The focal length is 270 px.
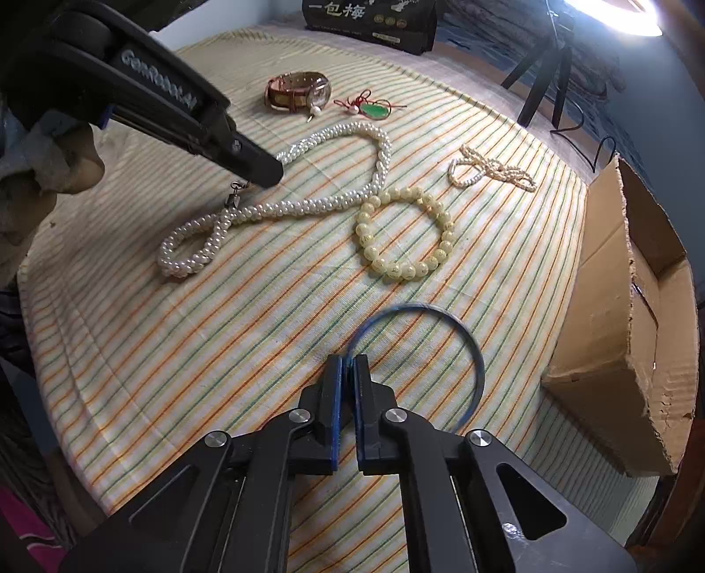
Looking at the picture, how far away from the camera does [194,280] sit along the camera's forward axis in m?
0.129

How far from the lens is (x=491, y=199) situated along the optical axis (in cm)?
16.5

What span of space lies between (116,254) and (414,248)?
0.191 m

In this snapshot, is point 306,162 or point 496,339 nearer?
point 496,339

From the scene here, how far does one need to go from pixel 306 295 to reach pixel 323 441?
0.244 ft

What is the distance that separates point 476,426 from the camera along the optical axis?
0.111 metres

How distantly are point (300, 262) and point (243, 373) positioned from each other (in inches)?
2.43

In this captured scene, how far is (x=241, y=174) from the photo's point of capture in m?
0.123

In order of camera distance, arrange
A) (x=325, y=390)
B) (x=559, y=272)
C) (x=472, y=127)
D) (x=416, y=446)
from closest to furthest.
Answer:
(x=416, y=446) → (x=325, y=390) → (x=559, y=272) → (x=472, y=127)

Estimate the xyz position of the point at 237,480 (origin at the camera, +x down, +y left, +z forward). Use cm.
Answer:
(5.4, 3.1, 6.0)

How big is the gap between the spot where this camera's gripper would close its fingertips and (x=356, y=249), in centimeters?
6.1

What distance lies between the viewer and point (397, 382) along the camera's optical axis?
119mm

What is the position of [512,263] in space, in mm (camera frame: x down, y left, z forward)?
(-18, -103, 146)

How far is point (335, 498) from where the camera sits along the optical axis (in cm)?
9.7

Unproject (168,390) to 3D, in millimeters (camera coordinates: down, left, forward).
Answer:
(48, 88, 107)

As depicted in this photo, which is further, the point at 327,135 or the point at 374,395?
the point at 327,135

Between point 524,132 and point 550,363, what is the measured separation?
0.782 ft

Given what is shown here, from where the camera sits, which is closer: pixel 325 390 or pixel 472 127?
pixel 325 390

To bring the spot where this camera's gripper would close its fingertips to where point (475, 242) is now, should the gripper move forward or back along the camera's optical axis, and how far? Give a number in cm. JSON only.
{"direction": "forward", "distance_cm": 2.0}

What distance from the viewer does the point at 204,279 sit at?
130 mm

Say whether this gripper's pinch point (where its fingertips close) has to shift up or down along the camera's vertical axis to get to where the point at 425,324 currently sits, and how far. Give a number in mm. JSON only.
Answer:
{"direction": "up", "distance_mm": 21}

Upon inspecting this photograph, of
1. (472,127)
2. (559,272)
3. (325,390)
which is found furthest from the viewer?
(472,127)

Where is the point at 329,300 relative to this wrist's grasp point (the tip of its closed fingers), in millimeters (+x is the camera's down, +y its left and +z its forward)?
(-33, 9, 1)

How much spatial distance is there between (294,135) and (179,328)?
0.501 ft

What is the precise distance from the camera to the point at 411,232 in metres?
0.148

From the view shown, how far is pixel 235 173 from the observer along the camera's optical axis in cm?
12.2

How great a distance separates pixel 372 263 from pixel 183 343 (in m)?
0.105
